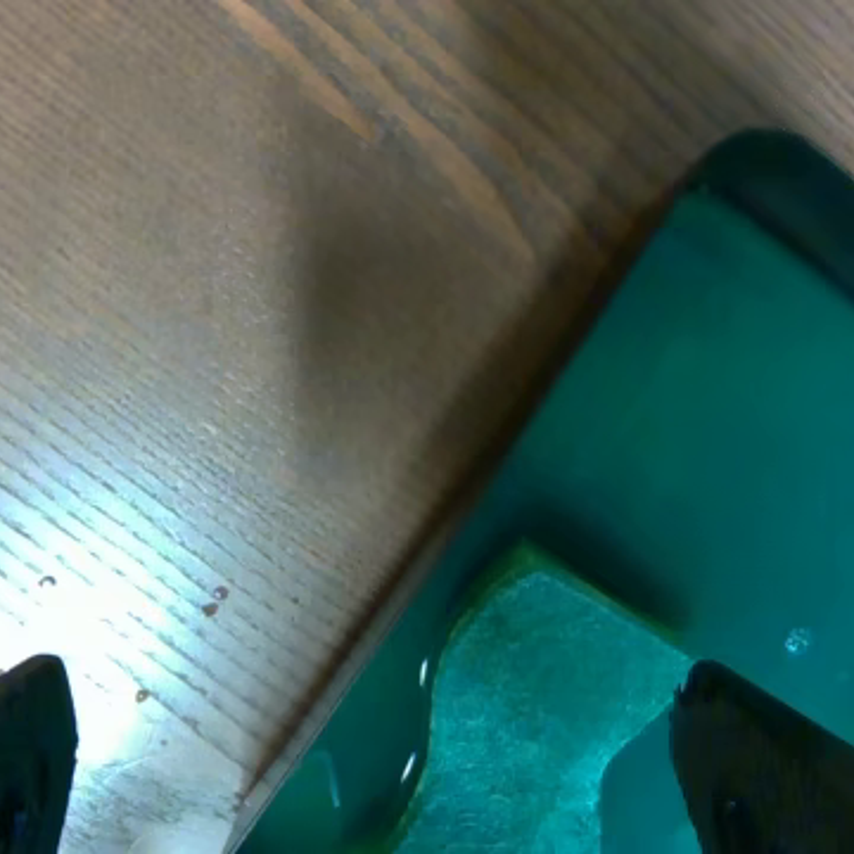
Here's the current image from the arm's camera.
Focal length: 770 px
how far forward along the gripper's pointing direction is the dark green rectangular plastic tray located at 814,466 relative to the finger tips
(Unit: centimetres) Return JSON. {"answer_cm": 15.1}
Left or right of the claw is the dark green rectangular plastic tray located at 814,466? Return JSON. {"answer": "right"}
